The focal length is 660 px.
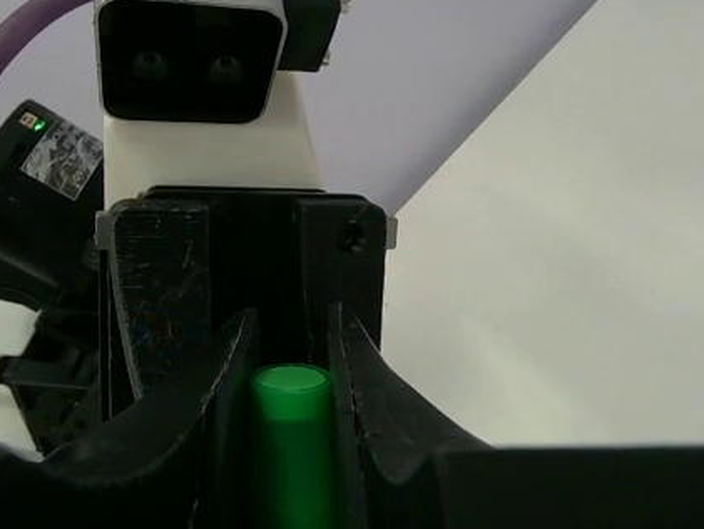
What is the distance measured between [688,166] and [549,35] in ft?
0.978

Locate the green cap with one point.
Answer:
(295, 471)

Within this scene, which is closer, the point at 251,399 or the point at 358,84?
the point at 251,399

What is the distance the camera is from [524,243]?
0.494 metres

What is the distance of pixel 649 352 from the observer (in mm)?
368

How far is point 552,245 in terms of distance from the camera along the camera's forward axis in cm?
47.1

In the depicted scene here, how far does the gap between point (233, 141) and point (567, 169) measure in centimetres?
38.0

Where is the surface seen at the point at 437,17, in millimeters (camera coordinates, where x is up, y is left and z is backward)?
(238, -82, -632)

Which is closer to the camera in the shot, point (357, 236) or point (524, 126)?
point (357, 236)

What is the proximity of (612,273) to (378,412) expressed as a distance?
36.8 centimetres

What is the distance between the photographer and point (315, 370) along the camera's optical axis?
10.9 centimetres

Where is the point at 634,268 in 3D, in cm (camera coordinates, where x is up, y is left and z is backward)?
(-0.2, -17.1, -40.9)

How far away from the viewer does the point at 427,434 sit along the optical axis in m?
0.081

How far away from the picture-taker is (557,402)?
389 millimetres

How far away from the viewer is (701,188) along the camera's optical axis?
1.347 feet

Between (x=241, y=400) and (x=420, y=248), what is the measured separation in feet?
1.637

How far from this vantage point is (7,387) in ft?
0.880

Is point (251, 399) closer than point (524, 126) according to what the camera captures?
Yes
